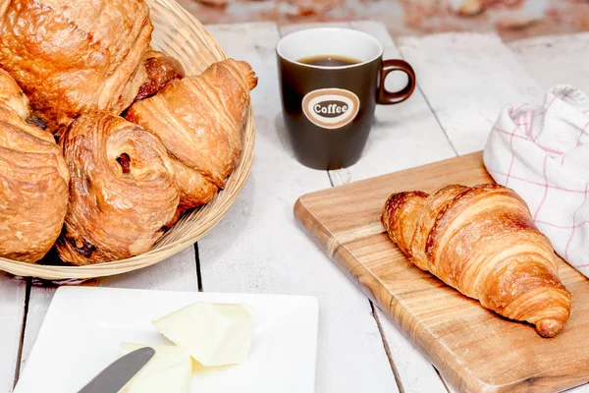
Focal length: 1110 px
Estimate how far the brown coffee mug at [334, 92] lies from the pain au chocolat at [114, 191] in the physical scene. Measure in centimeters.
The Euclidean distance from the pain au chocolat at [114, 191] to the brown coffee mug at [334, 92] measures 20.3 cm.
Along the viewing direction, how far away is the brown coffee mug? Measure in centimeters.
The estimated depth of the brown coffee mug from the camera is 80.3 cm.
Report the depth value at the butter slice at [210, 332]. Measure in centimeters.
From where the picture was taken, the butter slice at [210, 332] is about 63.7 cm away.
